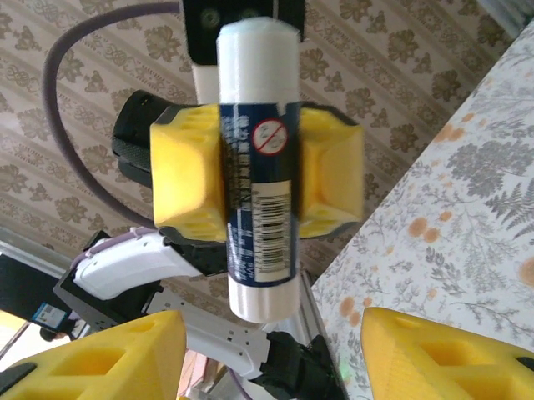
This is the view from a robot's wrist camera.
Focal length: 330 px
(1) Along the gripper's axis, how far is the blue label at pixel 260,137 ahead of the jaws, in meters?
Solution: 0.019 meters.
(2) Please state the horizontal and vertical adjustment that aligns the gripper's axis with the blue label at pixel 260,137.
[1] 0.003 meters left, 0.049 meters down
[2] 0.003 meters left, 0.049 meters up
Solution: [2]
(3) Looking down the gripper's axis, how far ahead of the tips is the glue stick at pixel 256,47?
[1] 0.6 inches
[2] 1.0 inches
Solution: [2]
